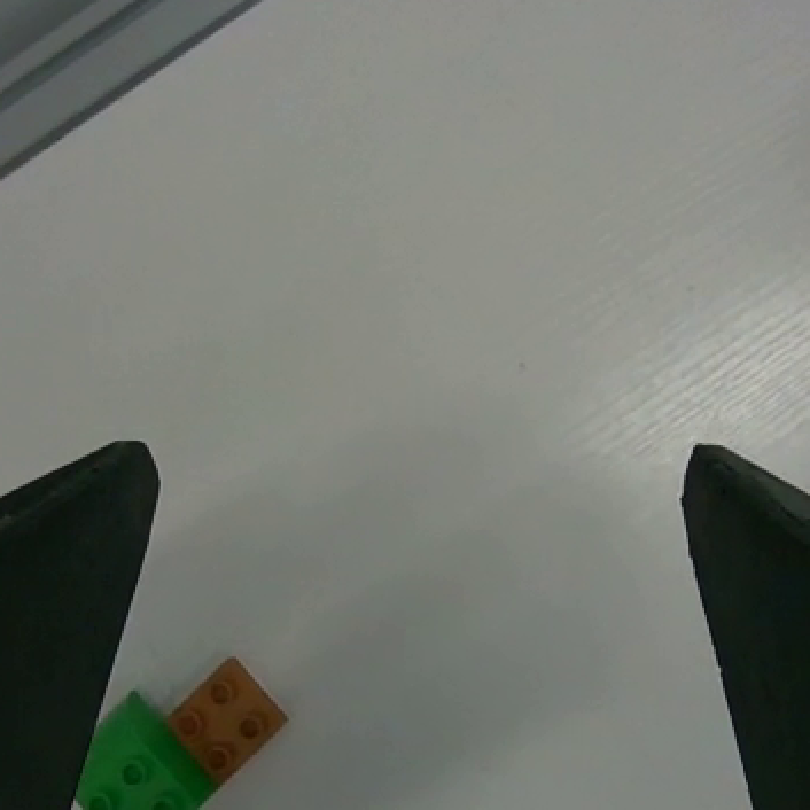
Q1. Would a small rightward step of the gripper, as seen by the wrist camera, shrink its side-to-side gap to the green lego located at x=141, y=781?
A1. no

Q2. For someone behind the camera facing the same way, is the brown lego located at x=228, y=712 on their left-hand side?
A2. yes

